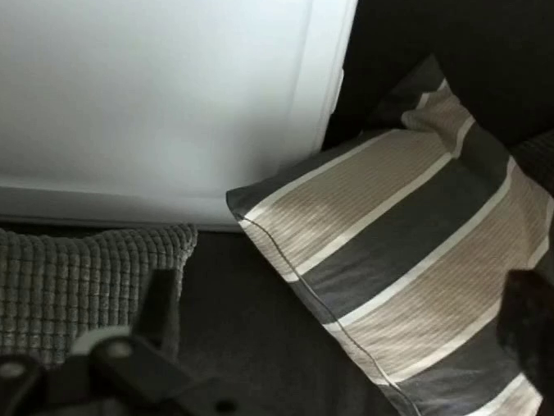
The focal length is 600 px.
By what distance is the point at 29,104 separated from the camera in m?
0.683

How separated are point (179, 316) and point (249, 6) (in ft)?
1.193

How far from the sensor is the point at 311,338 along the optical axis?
75.6 centimetres

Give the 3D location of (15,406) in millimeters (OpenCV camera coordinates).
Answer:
(-43, 33, 95)

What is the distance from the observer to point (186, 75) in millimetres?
711

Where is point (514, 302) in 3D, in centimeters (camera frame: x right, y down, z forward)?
(6.0, 2.4, 15.9)

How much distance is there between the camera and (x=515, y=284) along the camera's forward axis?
15.9 cm

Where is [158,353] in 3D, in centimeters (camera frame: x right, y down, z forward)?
(-2.3, 2.8, 11.3)

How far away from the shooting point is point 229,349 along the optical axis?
0.701 m

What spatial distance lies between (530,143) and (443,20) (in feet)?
0.986

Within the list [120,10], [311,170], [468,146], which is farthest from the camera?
[468,146]

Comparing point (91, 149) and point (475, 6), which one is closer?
point (91, 149)

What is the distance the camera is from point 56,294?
50.5 centimetres

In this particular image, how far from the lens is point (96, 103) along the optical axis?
2.298ft

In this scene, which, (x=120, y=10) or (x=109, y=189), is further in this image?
(x=109, y=189)

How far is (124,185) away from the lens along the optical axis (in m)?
0.758

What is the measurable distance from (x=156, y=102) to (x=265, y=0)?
0.173m

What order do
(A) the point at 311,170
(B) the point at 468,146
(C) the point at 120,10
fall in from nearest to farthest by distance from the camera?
1. (C) the point at 120,10
2. (A) the point at 311,170
3. (B) the point at 468,146

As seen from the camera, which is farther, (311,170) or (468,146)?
(468,146)

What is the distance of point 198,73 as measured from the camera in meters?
0.714

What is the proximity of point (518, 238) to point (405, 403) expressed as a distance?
0.244m

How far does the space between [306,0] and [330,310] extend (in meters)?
0.361

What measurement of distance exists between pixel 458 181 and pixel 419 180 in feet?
0.176
